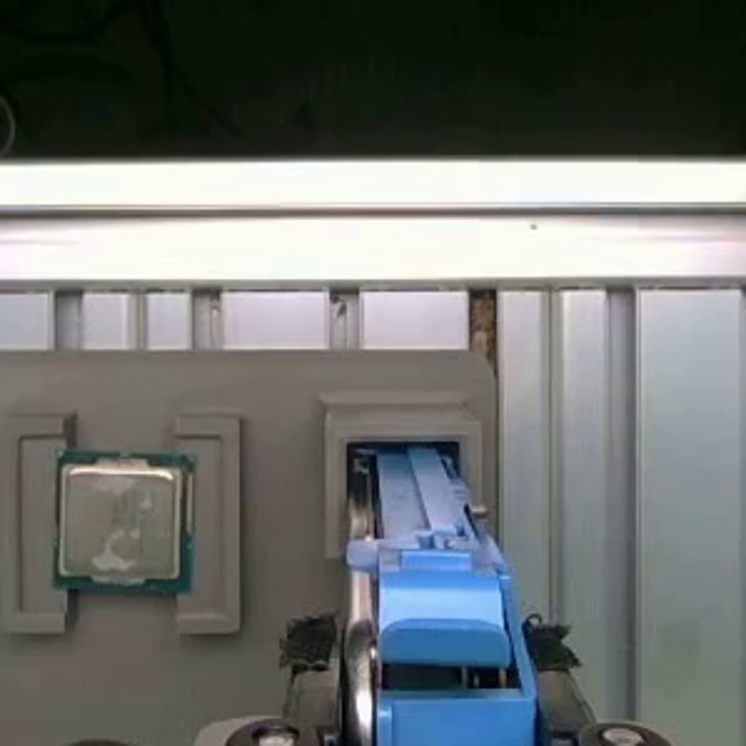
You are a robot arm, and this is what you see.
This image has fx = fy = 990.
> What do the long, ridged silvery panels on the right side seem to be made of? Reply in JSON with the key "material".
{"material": "metal"}
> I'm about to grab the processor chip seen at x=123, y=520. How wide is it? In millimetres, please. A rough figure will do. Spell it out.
Thirty-six millimetres
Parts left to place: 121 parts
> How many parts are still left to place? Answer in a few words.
121 parts left
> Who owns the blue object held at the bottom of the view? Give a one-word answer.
Unknown
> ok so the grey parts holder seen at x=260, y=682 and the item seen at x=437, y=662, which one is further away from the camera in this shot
The grey parts holder
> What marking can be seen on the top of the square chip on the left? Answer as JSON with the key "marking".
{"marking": "pale, irregular smudges"}
